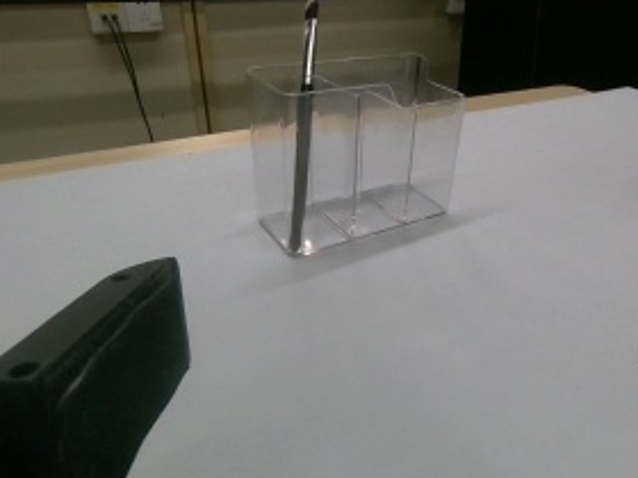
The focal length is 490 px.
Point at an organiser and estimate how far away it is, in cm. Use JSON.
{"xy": [379, 117], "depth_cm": 28.2}
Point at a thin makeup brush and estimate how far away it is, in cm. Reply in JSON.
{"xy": [304, 101], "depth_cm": 25.1}
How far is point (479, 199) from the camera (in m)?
0.380
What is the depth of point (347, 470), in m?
0.185
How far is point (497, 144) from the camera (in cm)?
48.3
